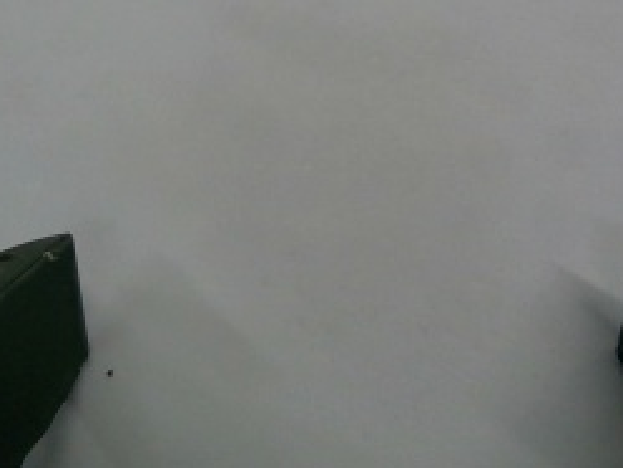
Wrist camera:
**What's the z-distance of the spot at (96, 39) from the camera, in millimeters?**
126 millimeters.

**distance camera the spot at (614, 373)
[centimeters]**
9.5 centimeters.

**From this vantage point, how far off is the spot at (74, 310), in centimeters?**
7.9 centimeters.

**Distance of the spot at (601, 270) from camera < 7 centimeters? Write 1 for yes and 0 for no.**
0

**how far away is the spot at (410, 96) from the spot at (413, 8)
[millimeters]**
27 millimeters.

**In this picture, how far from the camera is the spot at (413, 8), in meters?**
0.130 meters.

